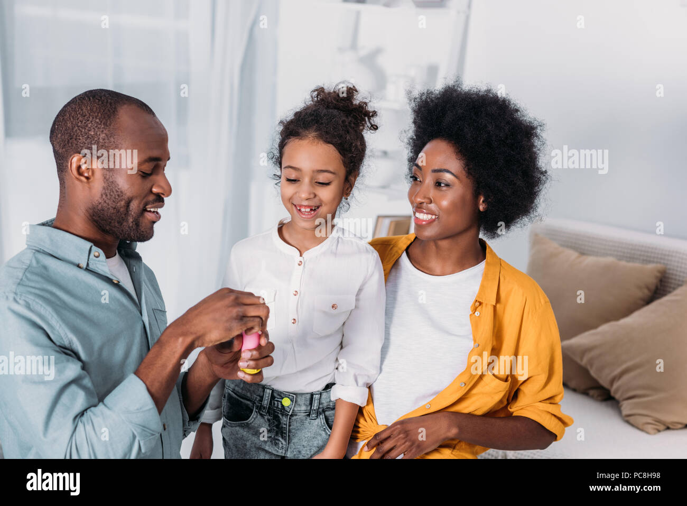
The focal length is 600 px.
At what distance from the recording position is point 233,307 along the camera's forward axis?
1.05 metres

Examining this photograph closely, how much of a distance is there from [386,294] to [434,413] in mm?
331

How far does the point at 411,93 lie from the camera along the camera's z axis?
191 centimetres

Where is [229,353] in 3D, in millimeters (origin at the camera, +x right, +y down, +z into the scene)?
(-238, 210, 1250)

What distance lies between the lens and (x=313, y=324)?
1.49m

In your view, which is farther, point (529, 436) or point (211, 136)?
point (211, 136)

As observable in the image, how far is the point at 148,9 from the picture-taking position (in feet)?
8.82

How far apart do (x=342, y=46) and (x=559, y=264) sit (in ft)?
5.34

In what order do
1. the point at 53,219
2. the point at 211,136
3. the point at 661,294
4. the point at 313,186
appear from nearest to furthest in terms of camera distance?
the point at 53,219 < the point at 313,186 < the point at 661,294 < the point at 211,136

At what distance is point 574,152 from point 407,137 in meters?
1.25

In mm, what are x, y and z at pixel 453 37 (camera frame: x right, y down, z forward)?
(598, -1170, 3268)

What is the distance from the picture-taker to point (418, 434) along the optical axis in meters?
1.44

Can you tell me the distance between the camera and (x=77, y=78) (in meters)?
2.54

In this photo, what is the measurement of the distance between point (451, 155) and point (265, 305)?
77cm

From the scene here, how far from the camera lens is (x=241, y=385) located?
5.04 ft

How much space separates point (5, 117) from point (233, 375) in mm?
1808

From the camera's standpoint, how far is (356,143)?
154 cm

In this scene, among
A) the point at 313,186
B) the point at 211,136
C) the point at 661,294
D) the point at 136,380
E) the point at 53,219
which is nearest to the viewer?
the point at 136,380

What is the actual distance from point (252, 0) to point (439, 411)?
2.30 m

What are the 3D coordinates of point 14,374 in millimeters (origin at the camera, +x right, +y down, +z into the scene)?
(-519, 191, 949)

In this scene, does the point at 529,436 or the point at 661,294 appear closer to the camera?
the point at 529,436

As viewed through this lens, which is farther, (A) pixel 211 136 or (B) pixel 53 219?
(A) pixel 211 136

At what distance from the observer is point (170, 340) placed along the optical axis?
103cm
